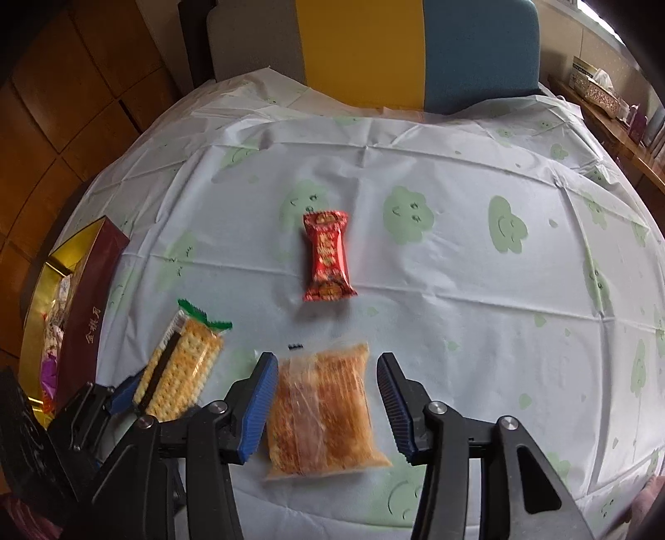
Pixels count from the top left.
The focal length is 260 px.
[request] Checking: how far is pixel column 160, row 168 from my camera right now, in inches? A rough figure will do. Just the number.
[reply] 13
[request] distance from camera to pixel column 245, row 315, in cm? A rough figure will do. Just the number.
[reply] 19
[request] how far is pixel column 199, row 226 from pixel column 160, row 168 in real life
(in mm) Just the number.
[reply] 227
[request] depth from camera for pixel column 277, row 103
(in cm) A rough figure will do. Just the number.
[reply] 51
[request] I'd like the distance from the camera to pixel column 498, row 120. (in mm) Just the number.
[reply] 455
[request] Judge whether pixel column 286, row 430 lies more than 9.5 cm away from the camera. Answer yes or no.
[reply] yes
